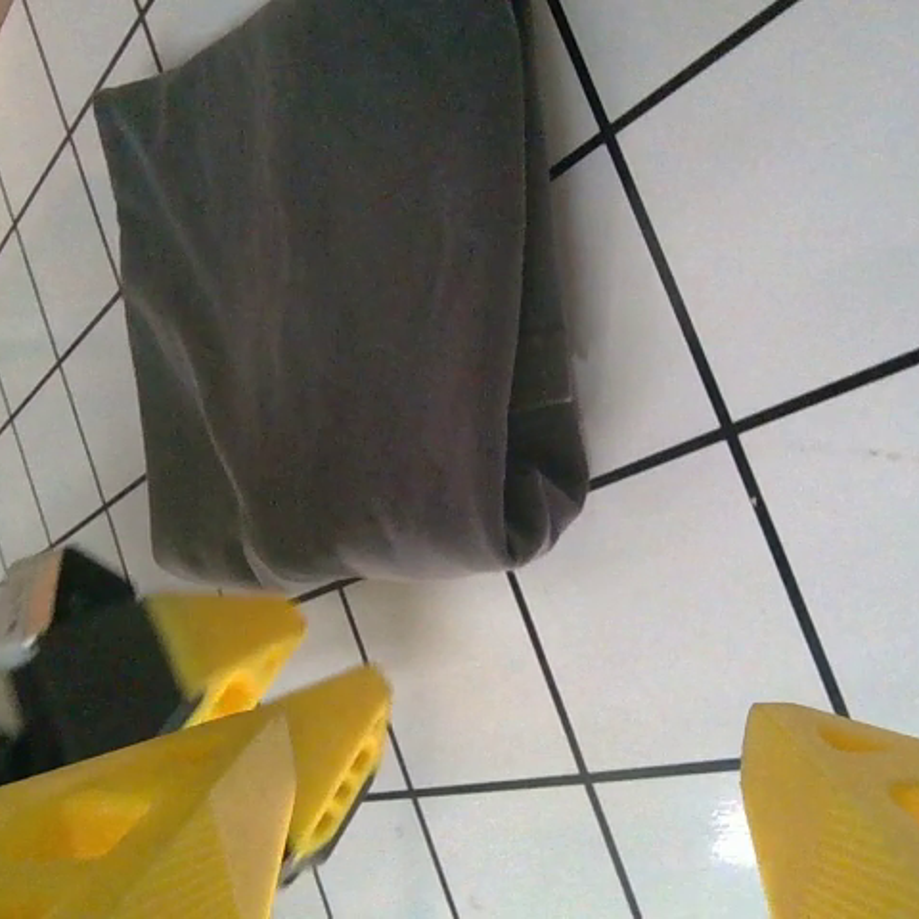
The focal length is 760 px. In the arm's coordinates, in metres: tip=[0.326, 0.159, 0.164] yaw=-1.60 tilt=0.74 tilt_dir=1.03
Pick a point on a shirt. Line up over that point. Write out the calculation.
Shirt: at (337, 307)
Going straight down, the gripper lands at: (849, 531)
Gap right in the picture ≈ -0.180 m
Gap up in the picture ≈ 0.072 m
Picture right, in the arm's axes = (cos(yaw), sin(yaw)) = (cos(-1.60), sin(-1.60)) = (-0.029, -1.000)
Picture up, in the arm's axes = (-sin(yaw), cos(yaw)) = (1.000, -0.029)
Move = gap right * picture right + gap up * picture up = -0.180 * (-0.029, -1.000) + 0.072 * (1.000, -0.029) = (0.077, 0.178) m
New position = tip + move = (0.326, 0.159) + (0.077, 0.178) = (0.403, 0.337) m
Length of the move = sqrt(0.077^2 + 0.178^2) = 0.194 m
Lined up already (within 0.02 m)? 0.194 >= 0.02, so no
